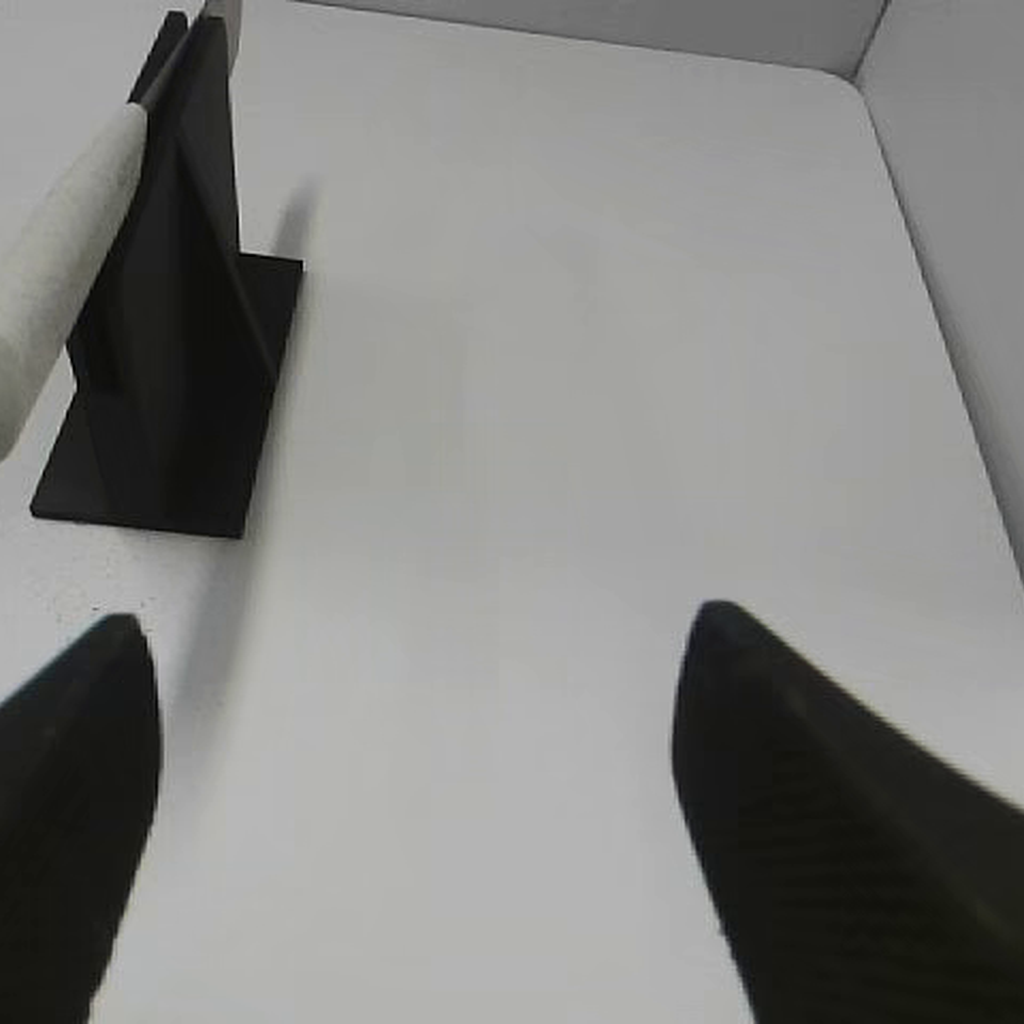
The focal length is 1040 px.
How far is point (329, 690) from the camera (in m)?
0.361
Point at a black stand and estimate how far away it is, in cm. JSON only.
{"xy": [178, 342], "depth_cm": 38.2}
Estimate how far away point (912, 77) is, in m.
0.598
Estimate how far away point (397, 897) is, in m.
0.321
